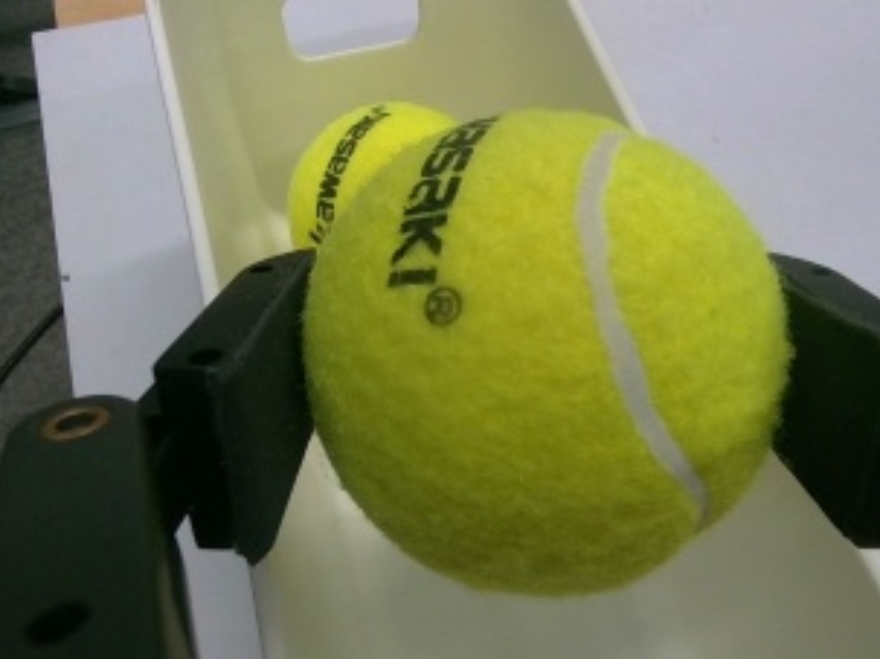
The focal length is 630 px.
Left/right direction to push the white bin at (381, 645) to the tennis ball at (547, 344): right.
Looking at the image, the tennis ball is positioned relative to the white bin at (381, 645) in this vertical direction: up.
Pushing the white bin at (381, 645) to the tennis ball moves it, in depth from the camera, closer
